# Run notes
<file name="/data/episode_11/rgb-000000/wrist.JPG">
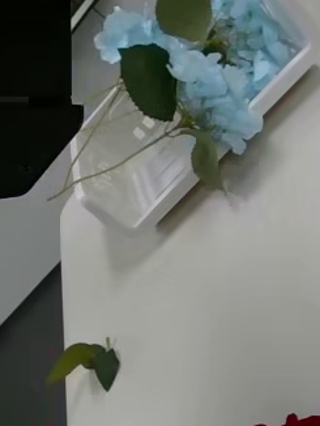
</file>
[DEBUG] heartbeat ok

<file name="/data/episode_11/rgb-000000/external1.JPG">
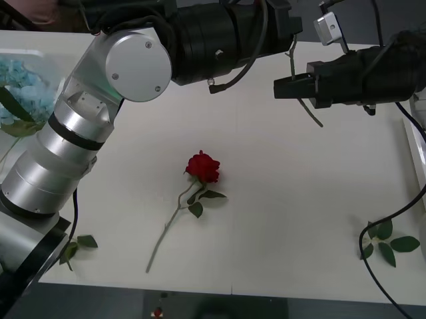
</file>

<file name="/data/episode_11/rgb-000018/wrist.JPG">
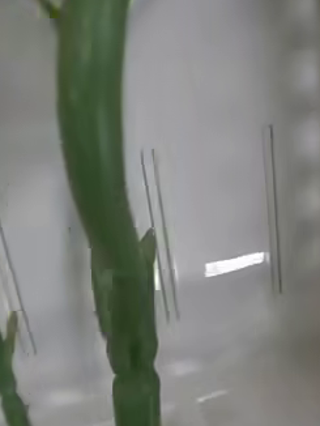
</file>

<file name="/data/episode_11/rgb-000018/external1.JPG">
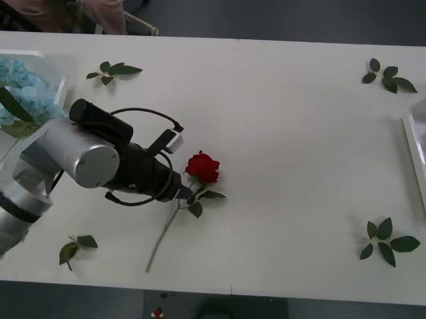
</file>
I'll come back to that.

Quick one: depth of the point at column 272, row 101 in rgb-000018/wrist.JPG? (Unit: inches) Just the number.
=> 7.4
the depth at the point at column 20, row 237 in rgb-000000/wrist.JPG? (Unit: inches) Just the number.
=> 111.3
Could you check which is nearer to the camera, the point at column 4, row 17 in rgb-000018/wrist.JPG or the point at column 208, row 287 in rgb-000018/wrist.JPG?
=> point at column 4, row 17 in rgb-000018/wrist.JPG
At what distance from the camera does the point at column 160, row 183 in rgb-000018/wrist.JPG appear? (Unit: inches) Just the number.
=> 7.5
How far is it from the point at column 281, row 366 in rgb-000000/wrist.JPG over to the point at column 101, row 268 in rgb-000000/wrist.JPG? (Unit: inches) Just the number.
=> 16.2
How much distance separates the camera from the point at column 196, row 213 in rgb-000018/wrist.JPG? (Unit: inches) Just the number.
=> 7.8
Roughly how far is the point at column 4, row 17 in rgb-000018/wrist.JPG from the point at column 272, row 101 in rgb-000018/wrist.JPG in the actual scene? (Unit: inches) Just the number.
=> 3.8
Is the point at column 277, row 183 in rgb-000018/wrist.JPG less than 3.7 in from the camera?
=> no
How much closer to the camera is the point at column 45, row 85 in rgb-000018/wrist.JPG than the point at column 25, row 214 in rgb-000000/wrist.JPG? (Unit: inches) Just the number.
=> 101.8
